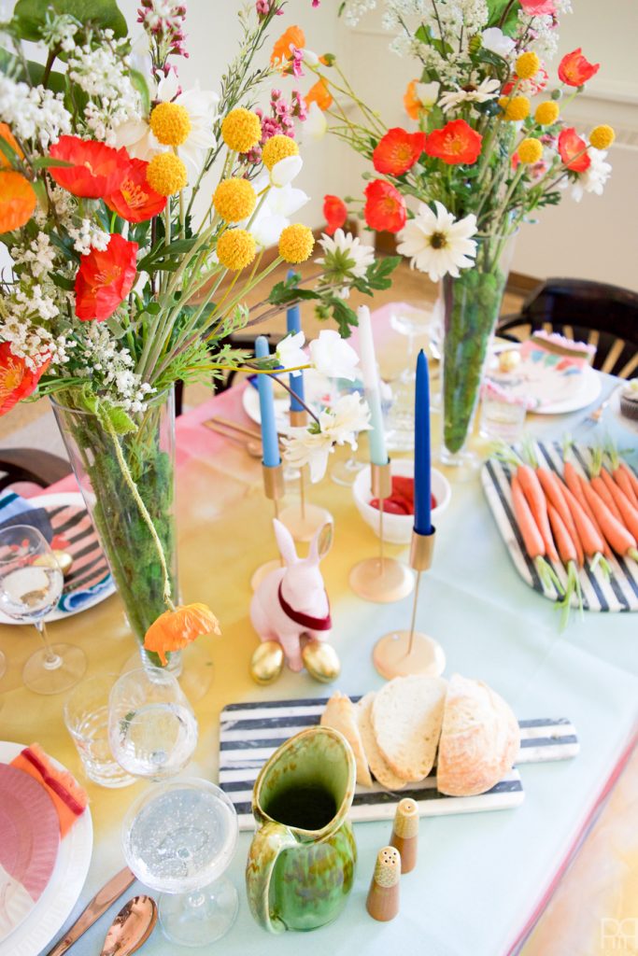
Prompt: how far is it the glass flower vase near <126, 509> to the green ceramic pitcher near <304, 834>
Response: approximately 14.4in

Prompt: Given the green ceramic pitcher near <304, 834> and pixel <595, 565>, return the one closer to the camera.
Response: the green ceramic pitcher near <304, 834>

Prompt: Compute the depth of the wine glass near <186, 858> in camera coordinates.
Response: approximately 36.3in

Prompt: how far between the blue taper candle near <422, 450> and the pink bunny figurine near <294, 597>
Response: approximately 9.2in

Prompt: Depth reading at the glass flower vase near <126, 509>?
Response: approximately 39.5in

